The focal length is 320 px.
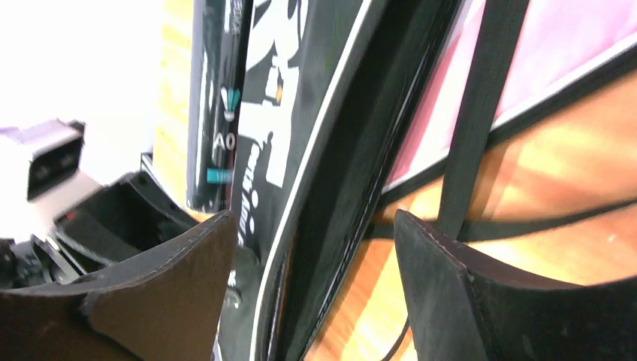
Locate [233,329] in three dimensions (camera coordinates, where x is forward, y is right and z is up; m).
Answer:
(0.293, -0.074, -0.138)

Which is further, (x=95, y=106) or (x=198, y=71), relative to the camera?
(x=95, y=106)

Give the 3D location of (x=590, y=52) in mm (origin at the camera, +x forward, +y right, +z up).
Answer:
(144, 124, 57)

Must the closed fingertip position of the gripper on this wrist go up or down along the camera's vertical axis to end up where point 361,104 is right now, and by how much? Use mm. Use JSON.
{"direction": "up", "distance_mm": 67}

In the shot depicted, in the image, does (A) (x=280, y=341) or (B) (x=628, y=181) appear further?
(A) (x=280, y=341)

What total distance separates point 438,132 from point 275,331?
196mm

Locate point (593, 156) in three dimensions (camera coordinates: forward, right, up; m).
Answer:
(0.156, 0.136, 0.011)

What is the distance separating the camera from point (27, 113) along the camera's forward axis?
52.1cm

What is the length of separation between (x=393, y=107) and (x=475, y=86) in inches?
1.98

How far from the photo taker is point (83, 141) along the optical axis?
22.8 centimetres

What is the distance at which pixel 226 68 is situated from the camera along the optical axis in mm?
309

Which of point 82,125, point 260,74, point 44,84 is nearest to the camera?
point 82,125

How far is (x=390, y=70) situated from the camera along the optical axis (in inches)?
7.98

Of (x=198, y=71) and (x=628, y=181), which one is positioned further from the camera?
(x=198, y=71)

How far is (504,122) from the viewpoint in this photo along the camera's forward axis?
172 millimetres

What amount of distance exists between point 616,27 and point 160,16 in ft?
2.04

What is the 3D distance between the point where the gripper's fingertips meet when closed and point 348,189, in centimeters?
8.5

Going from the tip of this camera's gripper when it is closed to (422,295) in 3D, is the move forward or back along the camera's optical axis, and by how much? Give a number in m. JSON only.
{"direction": "back", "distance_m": 0.042}

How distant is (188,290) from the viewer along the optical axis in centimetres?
9.5

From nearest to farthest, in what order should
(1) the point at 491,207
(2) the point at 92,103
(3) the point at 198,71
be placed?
(1) the point at 491,207 → (3) the point at 198,71 → (2) the point at 92,103

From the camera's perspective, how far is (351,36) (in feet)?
0.55

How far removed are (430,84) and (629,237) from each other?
0.405ft

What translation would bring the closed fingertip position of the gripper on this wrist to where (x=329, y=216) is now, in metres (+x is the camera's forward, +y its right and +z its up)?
(0.089, 0.016, -0.010)

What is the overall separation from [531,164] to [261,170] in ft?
0.60

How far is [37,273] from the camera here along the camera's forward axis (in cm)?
23.7

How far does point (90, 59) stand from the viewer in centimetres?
53.8

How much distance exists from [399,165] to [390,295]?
4.21 inches
